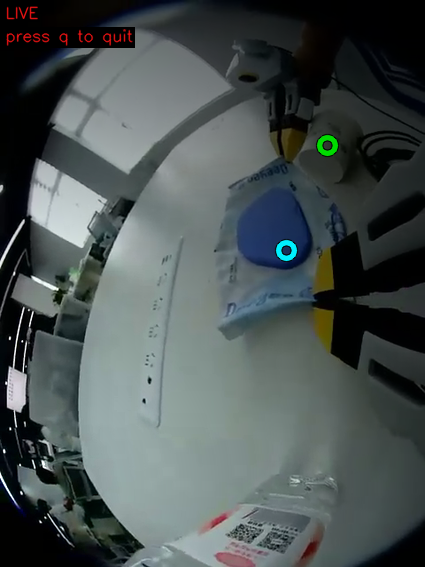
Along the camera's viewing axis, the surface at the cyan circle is 14.4 centimetres out.
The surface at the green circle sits 12.2 centimetres from the camera.
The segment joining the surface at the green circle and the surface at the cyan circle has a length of 12.3 centimetres.
